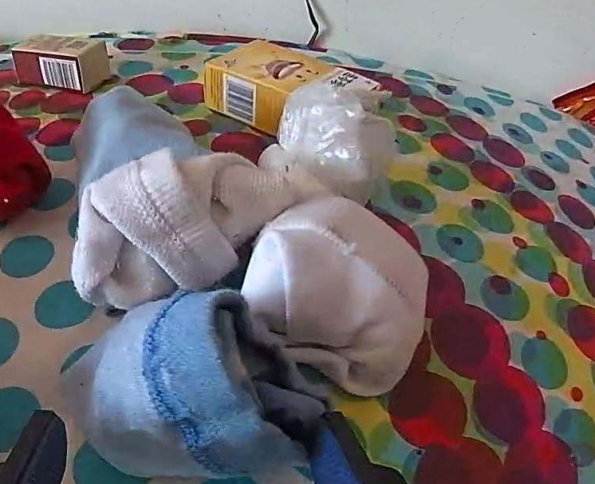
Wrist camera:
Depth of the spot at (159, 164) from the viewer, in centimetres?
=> 13.7
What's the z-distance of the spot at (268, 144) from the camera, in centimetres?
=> 25.8
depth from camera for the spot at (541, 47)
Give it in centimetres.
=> 33.4
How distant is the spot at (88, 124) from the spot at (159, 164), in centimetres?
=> 7.6
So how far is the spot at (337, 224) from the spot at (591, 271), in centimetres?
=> 16.7
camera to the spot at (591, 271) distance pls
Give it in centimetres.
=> 22.6
